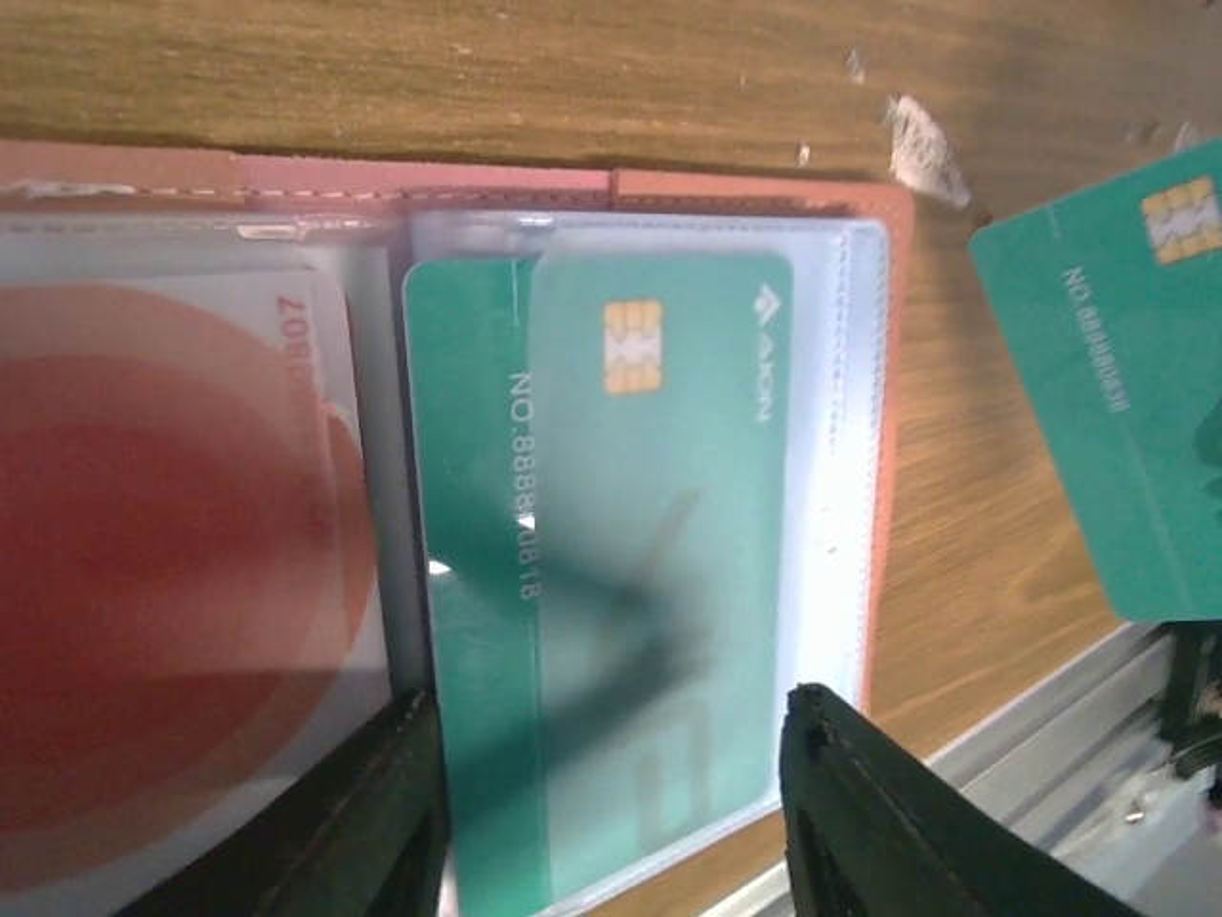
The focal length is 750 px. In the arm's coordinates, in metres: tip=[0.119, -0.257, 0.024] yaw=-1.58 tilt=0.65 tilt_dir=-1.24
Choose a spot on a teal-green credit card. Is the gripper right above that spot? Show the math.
Teal-green credit card: pixel (1100, 277)
Going straight down, the gripper lands at: (586, 712)
Gap right in the image ≈ 0.085 m
Gap up in the image ≈ 0.056 m
Image right, in the arm's axes = (cos(yaw), sin(yaw)) = (cos(-1.58), sin(-1.58)) = (-0.009, -1.000)
Image up, in the arm's axes = (-sin(yaw), cos(yaw)) = (1.000, -0.009)
Move = gap right · image right + gap up · image up = 0.085 · (-0.009, -1.000) + 0.056 · (1.000, -0.009) = (0.055, -0.086) m
New position = tip + move = (0.119, -0.257) + (0.055, -0.086) = (0.174, -0.343) m
Distance to move = √(0.055² + (-0.086)²) = 0.102 m
Lined up (within 0.02 m)? 0.102 ≥ 0.02, so no
